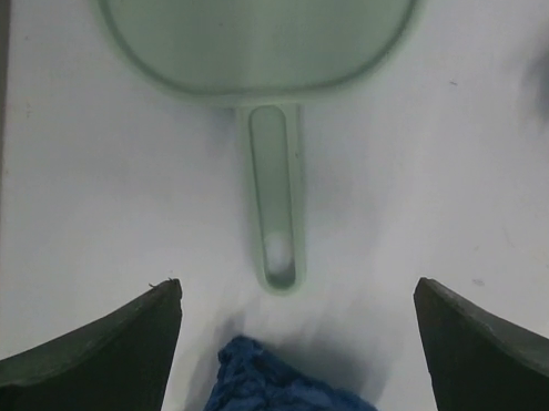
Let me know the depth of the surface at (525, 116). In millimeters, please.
156 millimeters

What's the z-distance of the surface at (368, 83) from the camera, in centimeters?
16.2 centimeters

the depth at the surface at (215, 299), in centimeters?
19.9 centimeters

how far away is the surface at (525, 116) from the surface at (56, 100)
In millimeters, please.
184 millimeters

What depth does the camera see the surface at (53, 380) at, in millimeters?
79 millimeters

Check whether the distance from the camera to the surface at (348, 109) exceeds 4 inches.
yes

